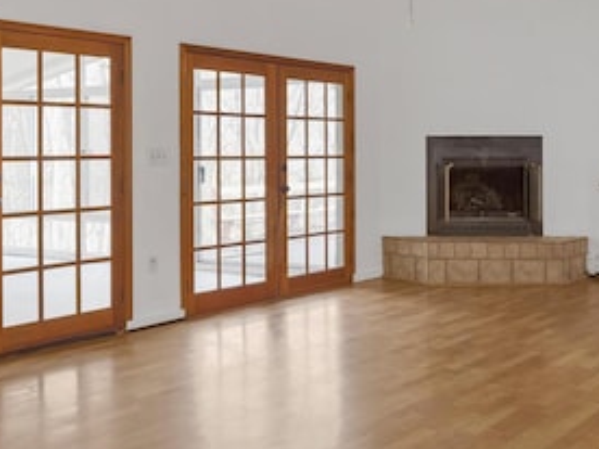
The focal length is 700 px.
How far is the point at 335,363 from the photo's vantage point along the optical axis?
4.23 m

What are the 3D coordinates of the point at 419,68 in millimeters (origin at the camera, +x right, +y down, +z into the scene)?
(1180, -1538, 6718)

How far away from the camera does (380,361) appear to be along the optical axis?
4.26m

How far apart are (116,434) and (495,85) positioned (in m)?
5.08

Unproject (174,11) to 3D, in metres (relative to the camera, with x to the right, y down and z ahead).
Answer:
(-0.91, -1.56, 5.00)

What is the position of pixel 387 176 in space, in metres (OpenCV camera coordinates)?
(0.85, -0.48, 6.74)

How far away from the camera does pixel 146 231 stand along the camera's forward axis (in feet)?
16.4

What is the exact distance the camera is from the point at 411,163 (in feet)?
22.2

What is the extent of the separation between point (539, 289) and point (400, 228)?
1381mm

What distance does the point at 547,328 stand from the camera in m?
4.99

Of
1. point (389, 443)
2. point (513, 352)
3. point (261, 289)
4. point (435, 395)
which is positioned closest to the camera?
point (389, 443)

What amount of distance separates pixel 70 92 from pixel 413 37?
348cm

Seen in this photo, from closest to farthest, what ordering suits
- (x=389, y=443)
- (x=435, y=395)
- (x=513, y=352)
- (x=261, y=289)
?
(x=389, y=443) < (x=435, y=395) < (x=513, y=352) < (x=261, y=289)

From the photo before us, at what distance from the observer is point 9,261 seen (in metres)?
4.38

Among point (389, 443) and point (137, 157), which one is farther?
point (137, 157)

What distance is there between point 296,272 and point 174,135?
1742 millimetres

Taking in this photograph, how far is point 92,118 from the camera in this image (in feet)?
15.4

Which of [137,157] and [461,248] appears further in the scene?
[461,248]

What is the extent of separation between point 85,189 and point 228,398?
6.05 feet

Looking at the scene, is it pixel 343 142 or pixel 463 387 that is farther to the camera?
pixel 343 142

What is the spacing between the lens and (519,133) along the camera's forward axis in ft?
22.5

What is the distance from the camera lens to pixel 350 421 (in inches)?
132

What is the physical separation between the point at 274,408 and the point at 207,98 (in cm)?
268
